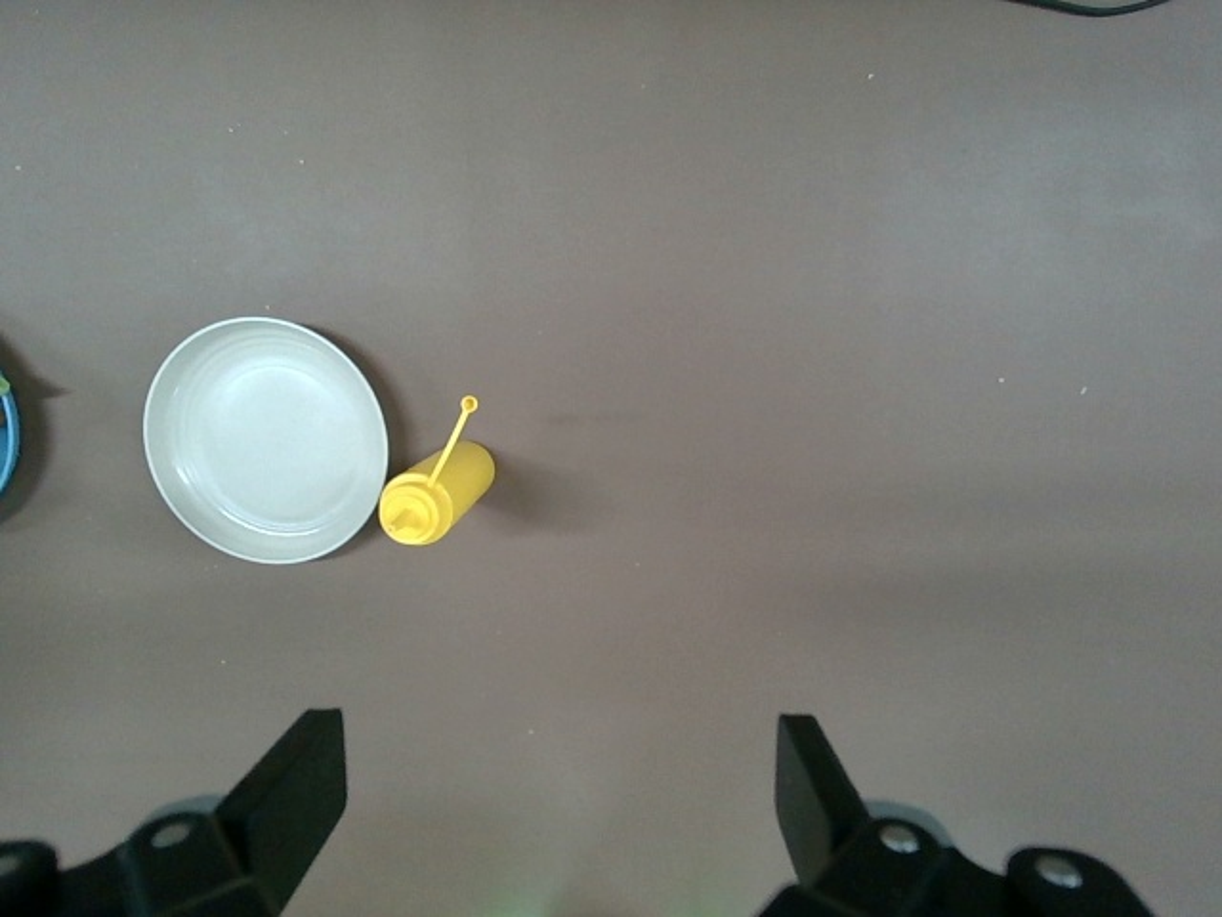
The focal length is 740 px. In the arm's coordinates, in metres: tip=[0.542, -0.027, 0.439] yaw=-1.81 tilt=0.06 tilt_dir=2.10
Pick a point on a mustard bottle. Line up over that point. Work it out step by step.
Mustard bottle: pixel (440, 499)
Spot straight below the gripper: (622, 449)
Error right in the picture ≈ -0.110 m
Error up in the picture ≈ -0.010 m
Picture right, in the arm's axes = (cos(yaw), sin(yaw)) = (cos(-1.81), sin(-1.81)) = (-0.237, -0.972)
Picture up, in the arm's axes = (-sin(yaw), cos(yaw)) = (0.972, -0.237)
Move = error right × picture right + error up × picture up = -0.110 × (-0.237, -0.972) + (-0.010) × (0.972, -0.237) = (0.016, 0.109) m
New position = tip + move = (0.542, -0.027) + (0.016, 0.109) = (0.558, 0.082) m
Distance to move = √(0.016² + 0.109²) = 0.110 m
Lined up to begin with (within 0.02 m)? 0.110 ≥ 0.02, so no
